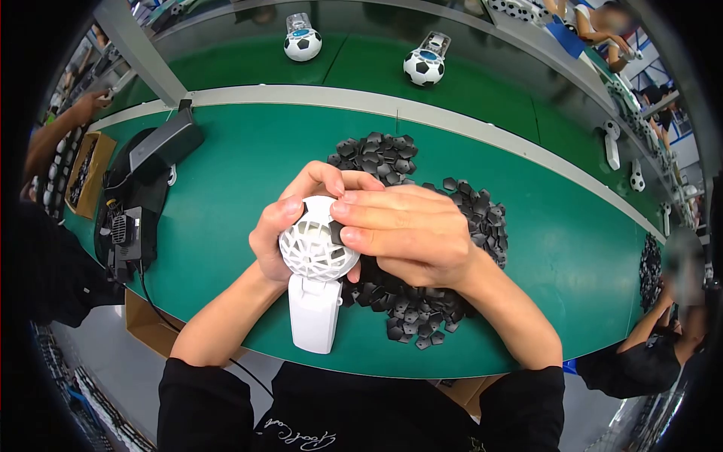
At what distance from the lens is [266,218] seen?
137 mm

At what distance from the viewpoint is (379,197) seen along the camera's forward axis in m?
0.162

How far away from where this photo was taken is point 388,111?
0.303 meters

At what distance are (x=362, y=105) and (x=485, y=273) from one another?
0.882 feet

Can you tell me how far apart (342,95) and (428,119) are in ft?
0.442

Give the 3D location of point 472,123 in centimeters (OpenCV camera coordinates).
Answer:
(15.7, -17.2, 32.4)

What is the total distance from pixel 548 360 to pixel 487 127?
36.0cm

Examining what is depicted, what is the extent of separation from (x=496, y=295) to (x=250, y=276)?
23.5cm

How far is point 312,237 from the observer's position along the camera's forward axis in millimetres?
142

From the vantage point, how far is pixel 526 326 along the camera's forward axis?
0.197 meters

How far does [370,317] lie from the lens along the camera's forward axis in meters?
0.262

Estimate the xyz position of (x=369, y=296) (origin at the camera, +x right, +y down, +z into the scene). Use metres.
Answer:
(-0.008, 0.076, 0.259)

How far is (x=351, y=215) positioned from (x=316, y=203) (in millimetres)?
29

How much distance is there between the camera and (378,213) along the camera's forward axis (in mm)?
147

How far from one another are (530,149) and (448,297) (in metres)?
0.302

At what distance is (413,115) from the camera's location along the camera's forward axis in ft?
1.009

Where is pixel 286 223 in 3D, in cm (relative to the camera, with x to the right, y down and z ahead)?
(-5.7, -0.4, 14.1)

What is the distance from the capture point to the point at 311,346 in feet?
0.722
